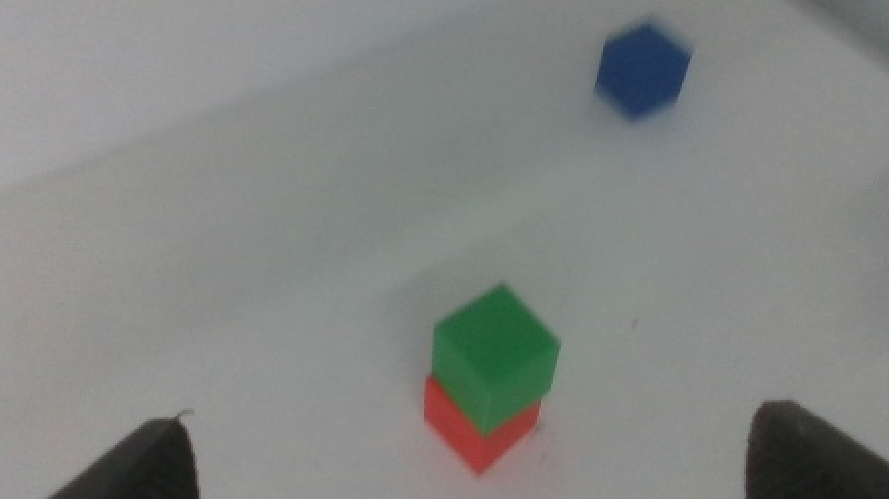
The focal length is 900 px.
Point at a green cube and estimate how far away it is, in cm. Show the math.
Position in the image: (494, 356)
Edges: (449, 392), (538, 321)
Apparent span = √((538 - 449)² + (392 - 321)²) = 114 px
Physical span ≈ 6.2 cm
Depth = focal length · physical span / apparent span = 900 · 6.2 / 114 = 48.9 cm
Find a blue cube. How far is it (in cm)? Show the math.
Position in the image: (645, 62)
Edges: (605, 47), (676, 97)
Apparent span = √((676 - 605)² + (97 - 47)²) = 87 px
Physical span ≈ 7.1 cm
Depth = focal length · physical span / apparent span = 900 · 7.1 / 87 = 73.4 cm
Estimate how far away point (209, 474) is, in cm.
53.8
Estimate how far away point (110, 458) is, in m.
0.104
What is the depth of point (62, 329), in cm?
60.4
